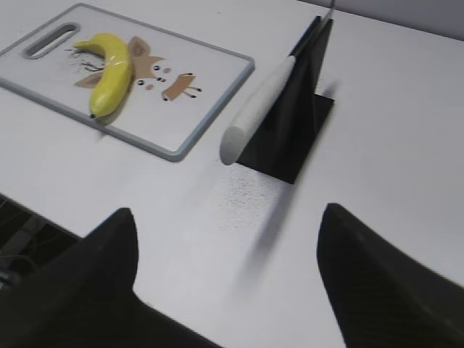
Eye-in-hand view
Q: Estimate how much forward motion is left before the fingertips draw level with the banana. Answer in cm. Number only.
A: 35.2
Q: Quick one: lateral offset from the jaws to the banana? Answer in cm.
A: 14.4 left
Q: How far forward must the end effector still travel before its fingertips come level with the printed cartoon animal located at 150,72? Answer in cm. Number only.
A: 43.0
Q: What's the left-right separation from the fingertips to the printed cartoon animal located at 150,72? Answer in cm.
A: 10.8 left
